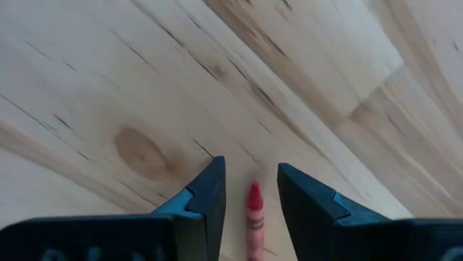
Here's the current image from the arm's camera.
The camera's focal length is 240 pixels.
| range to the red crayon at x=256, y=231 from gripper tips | 0.031 m |
